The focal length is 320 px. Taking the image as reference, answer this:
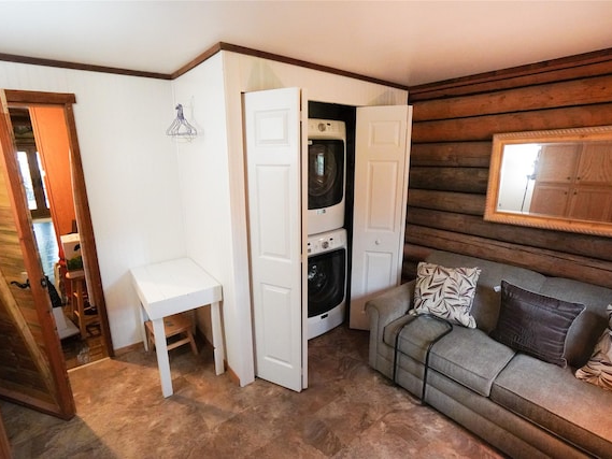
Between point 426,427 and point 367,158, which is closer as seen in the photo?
point 426,427

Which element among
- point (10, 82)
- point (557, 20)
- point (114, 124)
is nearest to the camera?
point (557, 20)

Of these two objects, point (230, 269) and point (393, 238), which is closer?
point (230, 269)

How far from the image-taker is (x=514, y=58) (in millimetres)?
2134

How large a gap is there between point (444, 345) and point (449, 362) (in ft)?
0.41

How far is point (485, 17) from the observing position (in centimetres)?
153

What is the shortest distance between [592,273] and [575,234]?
267mm

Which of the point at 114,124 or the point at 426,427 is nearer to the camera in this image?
the point at 426,427

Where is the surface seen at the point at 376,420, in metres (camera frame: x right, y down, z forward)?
(0.46, 1.24, 2.07)

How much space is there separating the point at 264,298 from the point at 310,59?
1.68 meters

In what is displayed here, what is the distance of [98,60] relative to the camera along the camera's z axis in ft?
7.04

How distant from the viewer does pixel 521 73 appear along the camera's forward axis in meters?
2.29

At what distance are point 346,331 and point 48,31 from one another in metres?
3.05

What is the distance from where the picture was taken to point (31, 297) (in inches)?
73.7

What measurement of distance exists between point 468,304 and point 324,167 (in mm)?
1533

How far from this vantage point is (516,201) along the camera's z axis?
2403 mm

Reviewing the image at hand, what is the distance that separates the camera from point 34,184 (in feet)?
19.0

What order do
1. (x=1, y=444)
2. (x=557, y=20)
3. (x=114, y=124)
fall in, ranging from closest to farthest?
(x=1, y=444) → (x=557, y=20) → (x=114, y=124)

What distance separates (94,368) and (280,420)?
1.64 meters

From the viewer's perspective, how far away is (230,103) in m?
1.92

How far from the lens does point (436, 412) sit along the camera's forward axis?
2.14 meters

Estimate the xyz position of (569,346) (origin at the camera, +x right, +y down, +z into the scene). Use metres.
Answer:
(1.61, 0.72, 1.98)

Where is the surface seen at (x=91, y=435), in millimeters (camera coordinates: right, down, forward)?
(-1332, 1283, 1943)
